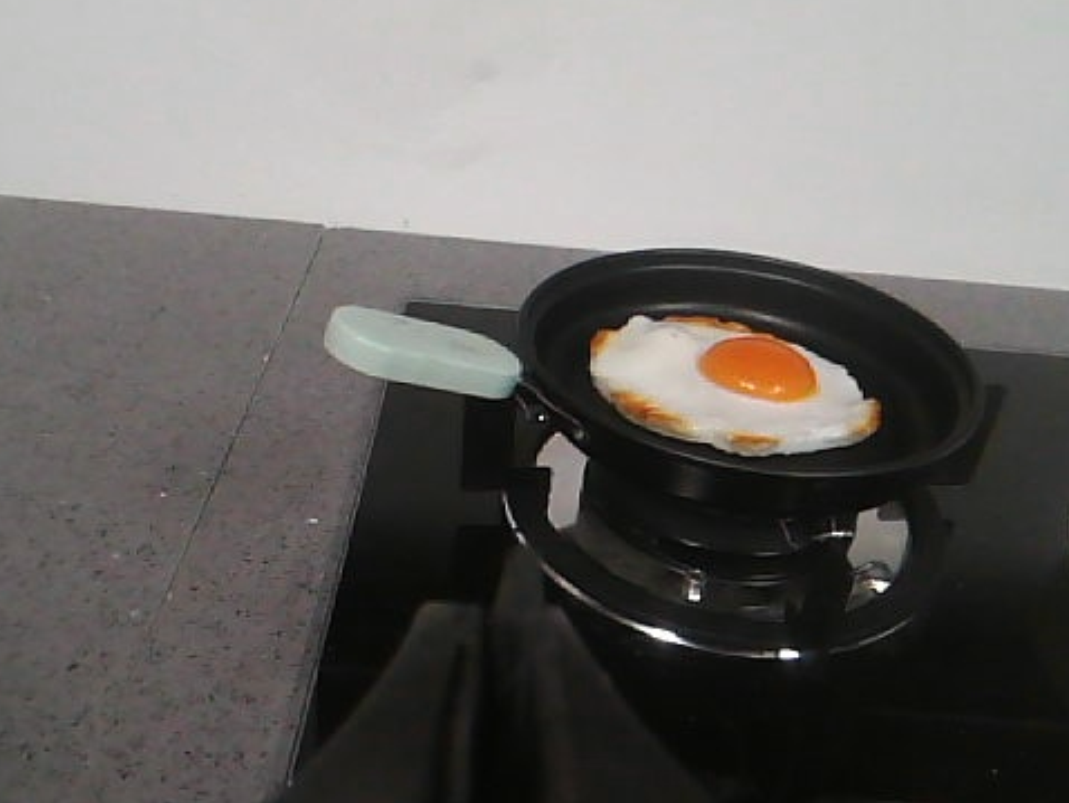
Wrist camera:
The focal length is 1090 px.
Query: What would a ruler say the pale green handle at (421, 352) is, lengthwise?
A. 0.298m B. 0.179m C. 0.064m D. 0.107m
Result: C.
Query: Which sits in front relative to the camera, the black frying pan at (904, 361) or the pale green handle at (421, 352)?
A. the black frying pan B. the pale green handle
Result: B.
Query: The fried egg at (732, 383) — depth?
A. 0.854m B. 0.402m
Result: B.
